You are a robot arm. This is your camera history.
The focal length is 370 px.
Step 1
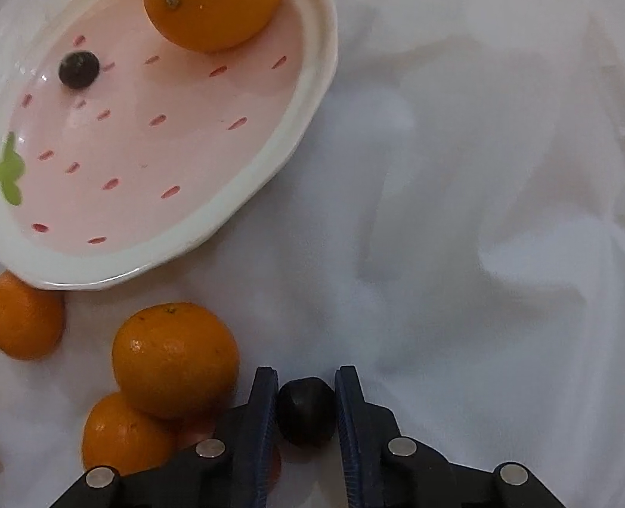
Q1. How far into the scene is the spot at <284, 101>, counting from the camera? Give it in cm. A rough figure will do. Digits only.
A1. 13

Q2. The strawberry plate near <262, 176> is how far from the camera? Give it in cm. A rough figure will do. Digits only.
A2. 11

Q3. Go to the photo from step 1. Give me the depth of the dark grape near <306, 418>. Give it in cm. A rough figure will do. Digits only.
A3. 10

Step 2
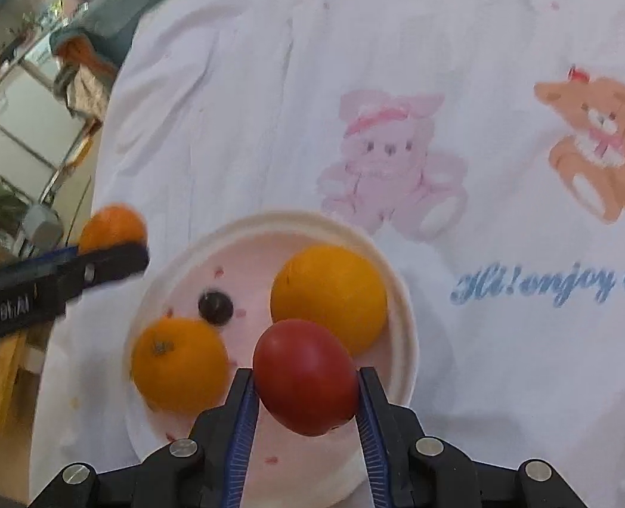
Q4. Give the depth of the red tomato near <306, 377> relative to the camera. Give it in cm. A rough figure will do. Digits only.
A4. 10

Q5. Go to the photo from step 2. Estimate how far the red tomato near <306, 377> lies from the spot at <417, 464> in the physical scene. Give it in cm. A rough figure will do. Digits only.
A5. 4

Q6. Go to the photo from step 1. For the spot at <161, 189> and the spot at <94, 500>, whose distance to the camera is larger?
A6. spot at <161, 189>

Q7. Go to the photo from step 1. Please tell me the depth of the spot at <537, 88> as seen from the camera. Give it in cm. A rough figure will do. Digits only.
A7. 11

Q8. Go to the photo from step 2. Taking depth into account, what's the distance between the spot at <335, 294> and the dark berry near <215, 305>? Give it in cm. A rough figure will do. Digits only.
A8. 11

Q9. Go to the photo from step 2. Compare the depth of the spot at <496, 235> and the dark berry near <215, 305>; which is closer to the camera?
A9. spot at <496, 235>

